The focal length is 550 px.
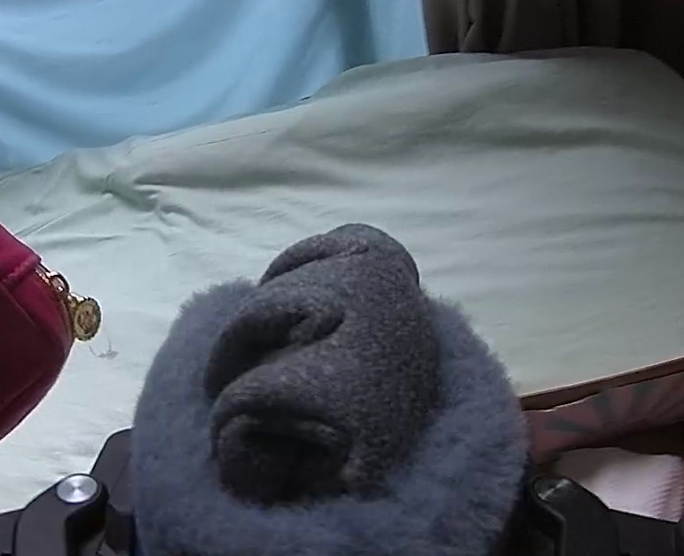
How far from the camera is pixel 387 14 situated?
0.896m

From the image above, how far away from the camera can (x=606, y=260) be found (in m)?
0.489

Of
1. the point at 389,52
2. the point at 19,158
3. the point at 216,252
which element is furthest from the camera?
the point at 19,158

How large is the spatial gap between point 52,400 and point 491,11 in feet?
2.411

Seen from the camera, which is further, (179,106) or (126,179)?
(179,106)

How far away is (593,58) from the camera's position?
63.3cm

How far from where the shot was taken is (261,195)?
640mm

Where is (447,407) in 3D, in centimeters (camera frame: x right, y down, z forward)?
(1.6, 2.0, 8.2)

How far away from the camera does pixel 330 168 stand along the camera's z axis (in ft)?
2.082

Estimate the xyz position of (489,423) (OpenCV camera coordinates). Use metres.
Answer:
(0.023, 0.023, 0.080)

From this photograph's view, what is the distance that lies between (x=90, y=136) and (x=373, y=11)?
62.8 centimetres

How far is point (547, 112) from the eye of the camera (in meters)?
0.608

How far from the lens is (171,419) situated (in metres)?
0.077

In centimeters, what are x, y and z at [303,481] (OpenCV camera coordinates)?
(-0.5, 2.7, 6.9)

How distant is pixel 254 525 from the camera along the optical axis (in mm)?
64

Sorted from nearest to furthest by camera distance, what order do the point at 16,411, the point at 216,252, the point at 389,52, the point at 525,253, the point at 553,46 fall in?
the point at 16,411 → the point at 525,253 → the point at 216,252 → the point at 553,46 → the point at 389,52

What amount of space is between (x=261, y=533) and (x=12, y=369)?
119 millimetres

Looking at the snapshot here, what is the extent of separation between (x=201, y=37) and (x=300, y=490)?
982 mm

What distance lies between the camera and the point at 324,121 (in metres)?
0.646

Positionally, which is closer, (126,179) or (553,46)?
(126,179)

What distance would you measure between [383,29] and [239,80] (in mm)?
289

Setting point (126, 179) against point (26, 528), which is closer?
point (26, 528)

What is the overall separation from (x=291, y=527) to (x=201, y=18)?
0.972 metres
